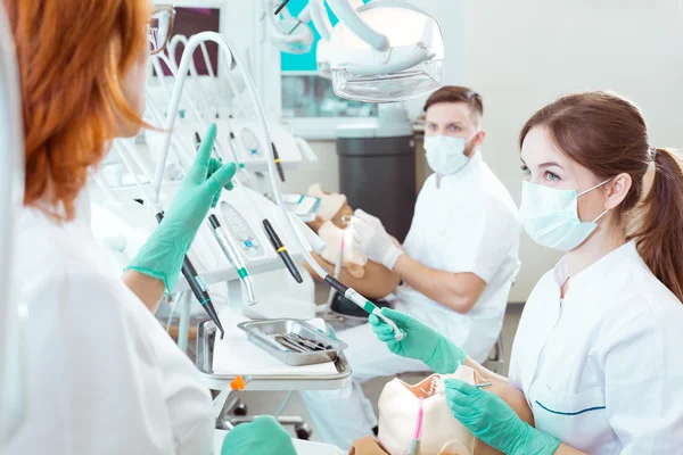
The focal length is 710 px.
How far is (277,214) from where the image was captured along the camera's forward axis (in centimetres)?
209

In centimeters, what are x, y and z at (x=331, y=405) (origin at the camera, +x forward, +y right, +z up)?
(233, -3, -59)

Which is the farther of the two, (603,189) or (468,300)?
(468,300)

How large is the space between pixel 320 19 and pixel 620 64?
2723mm

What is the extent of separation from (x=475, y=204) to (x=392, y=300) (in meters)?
0.54

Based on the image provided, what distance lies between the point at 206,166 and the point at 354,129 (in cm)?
254

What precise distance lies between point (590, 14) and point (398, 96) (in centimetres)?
278

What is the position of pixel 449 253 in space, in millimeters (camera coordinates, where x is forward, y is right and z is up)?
(2469, 376, -90)

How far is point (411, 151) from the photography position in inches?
158

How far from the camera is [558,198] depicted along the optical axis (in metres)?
1.45

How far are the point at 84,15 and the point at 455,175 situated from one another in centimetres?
200

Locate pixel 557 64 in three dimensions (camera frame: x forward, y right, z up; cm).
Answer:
(373, 114, 86)

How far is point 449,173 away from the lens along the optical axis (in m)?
2.62

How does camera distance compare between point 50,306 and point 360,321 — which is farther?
point 360,321

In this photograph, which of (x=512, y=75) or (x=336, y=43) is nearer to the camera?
(x=336, y=43)

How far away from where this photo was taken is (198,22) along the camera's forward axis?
305cm

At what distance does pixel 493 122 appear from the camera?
379 centimetres

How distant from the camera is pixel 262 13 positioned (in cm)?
398

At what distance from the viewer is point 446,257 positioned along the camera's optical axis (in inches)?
97.7

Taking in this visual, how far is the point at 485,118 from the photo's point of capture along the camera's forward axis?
3793 mm

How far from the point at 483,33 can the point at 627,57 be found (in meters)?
0.77

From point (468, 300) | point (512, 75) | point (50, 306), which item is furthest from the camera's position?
point (512, 75)

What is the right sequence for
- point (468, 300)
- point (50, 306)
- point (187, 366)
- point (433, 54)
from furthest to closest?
point (468, 300)
point (433, 54)
point (187, 366)
point (50, 306)
